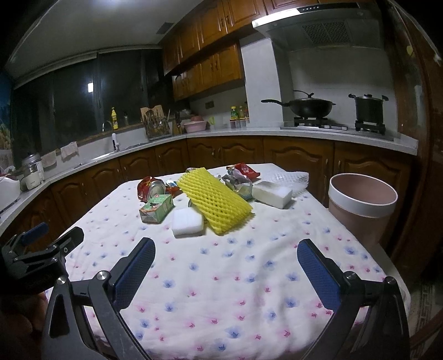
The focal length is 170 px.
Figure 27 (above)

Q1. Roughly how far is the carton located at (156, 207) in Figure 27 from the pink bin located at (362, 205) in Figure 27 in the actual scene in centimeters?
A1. 43.5 centimetres

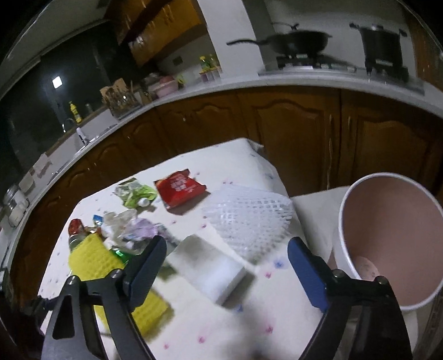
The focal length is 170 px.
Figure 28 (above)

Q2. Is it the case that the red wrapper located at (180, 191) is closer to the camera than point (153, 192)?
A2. yep

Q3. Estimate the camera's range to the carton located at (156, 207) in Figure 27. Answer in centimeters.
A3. 34.5 centimetres

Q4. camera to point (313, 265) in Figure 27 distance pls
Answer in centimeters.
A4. 8.1 centimetres

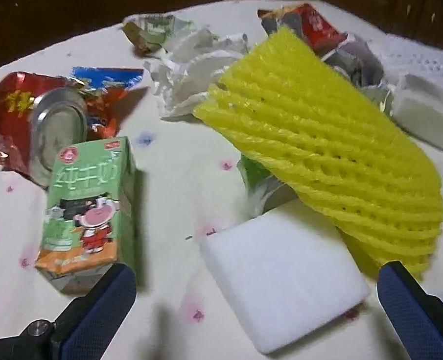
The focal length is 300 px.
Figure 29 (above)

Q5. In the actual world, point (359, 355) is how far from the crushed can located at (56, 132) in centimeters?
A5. 21.6 centimetres

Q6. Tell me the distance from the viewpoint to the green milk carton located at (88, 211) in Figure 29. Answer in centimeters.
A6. 14.8 centimetres

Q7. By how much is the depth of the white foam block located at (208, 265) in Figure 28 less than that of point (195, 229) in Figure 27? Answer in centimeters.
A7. 12.6 centimetres

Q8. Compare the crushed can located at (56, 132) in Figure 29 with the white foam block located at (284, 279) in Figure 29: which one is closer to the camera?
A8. the white foam block

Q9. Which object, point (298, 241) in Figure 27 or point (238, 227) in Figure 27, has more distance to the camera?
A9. point (238, 227) in Figure 27

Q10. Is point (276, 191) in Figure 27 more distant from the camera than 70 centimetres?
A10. nope

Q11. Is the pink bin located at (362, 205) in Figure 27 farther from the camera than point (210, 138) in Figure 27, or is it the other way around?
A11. point (210, 138) in Figure 27

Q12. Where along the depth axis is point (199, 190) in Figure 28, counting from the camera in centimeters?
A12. 29.7 centimetres

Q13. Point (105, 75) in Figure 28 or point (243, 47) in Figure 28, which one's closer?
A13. point (243, 47) in Figure 28

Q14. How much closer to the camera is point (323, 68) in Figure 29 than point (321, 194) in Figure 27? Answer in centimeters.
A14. 72.2 centimetres

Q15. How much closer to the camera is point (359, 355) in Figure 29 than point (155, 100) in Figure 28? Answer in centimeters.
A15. 149.1 centimetres

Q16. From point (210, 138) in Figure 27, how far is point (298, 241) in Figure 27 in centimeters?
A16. 130.3 centimetres

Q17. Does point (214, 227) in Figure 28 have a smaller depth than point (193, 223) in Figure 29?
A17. nope

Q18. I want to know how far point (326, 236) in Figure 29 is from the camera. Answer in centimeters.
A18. 13.4 centimetres

